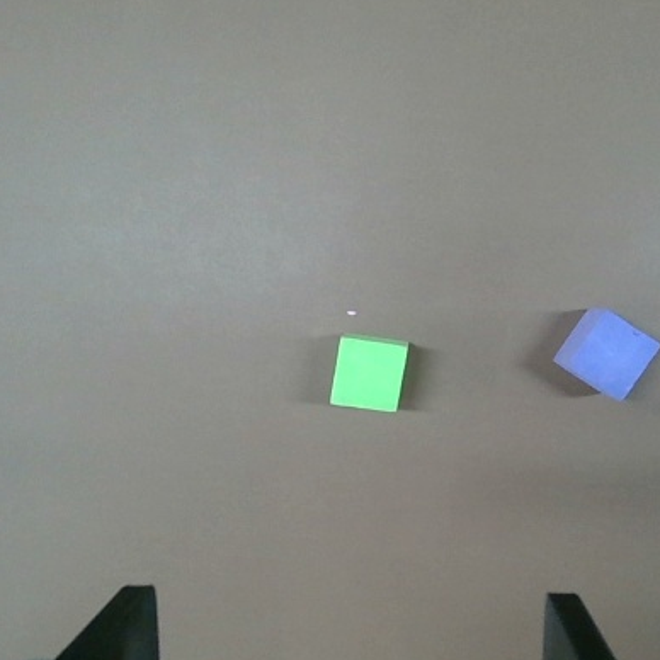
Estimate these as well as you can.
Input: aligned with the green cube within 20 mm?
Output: No
